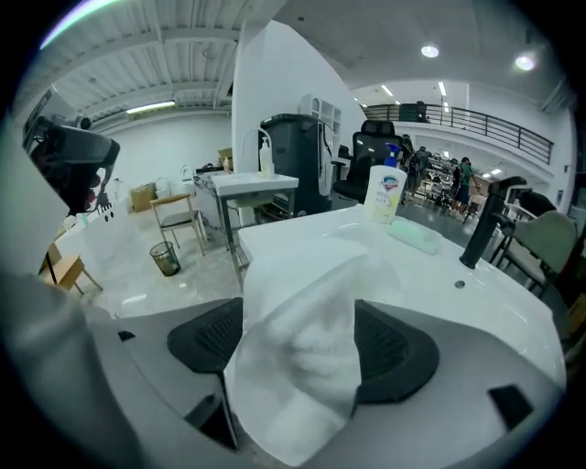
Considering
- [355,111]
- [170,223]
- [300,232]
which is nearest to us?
[300,232]

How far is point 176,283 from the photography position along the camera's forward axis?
38.57 inches

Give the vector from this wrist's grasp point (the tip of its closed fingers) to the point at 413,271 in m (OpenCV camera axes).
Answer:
(0.212, 0.015, 0.084)

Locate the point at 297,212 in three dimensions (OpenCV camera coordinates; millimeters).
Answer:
(26, -208, 1393)

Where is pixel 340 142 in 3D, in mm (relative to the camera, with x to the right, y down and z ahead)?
(1076, -2127, 2834)

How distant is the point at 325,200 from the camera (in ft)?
5.179

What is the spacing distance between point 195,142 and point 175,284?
4394 mm

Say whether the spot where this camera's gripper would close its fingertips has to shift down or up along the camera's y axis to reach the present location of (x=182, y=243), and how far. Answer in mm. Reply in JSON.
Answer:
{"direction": "down", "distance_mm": 90}

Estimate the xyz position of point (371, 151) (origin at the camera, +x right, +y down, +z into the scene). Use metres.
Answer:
(0.794, -0.837, 1.200)

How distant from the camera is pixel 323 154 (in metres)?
1.302

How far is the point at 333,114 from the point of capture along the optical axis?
7.702ft

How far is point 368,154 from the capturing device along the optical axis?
1.224 metres

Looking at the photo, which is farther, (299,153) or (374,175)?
(299,153)

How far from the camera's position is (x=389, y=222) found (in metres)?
0.314

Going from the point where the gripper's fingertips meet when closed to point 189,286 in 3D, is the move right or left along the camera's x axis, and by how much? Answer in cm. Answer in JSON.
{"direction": "left", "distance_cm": 90.0}

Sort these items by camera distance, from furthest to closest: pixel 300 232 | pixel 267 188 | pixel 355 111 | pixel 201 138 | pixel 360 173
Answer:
pixel 201 138 → pixel 355 111 → pixel 360 173 → pixel 267 188 → pixel 300 232

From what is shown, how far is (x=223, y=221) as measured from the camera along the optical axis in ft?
2.302

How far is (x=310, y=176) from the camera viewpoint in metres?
1.320

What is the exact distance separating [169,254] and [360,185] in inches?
79.48

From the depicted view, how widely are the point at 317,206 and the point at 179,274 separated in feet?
5.307

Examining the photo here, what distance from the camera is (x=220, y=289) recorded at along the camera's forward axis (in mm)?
1004

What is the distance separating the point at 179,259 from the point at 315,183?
171.4 centimetres

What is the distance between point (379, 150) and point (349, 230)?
139.3 centimetres

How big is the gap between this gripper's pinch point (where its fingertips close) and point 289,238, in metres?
0.147

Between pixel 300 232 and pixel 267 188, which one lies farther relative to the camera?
pixel 267 188

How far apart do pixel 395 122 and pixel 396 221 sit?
269.80 inches
